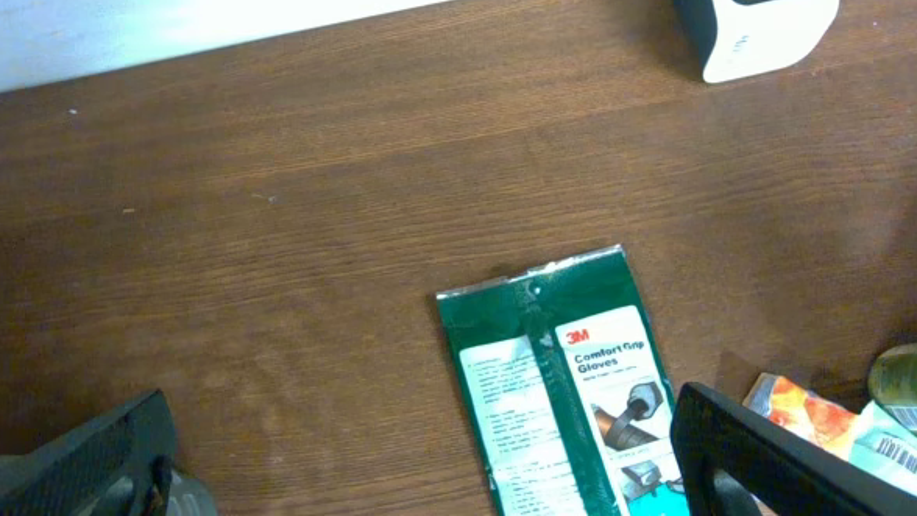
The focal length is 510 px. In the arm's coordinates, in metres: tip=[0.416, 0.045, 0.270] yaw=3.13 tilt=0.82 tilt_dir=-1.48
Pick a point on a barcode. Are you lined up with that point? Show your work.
Barcode: at (889, 448)
Where the gripper would land if lowered straight down: (466, 421)
Error right in the image ≈ 0.256 m
Error up in the image ≈ -0.014 m
Image right, in the arm's axes = (cos(yaw), sin(yaw)) = (cos(3.13), sin(3.13)) = (-1.000, 0.012)
Image up, in the arm's axes = (-sin(yaw), cos(yaw)) = (-0.012, -1.000)
Move = error right × image right + error up × image up = 0.256 × (-1.000, 0.012) + (-0.014) × (-0.012, -1.000) = (-0.256, 0.017) m
Goal = tip + move = (0.416, 0.045) + (-0.256, 0.017) = (0.160, 0.062) m
Distance to move = √((-0.256)² + 0.017²) = 0.257 m
Lined up (within 0.02 m)? 0.257 ≥ 0.02, so no
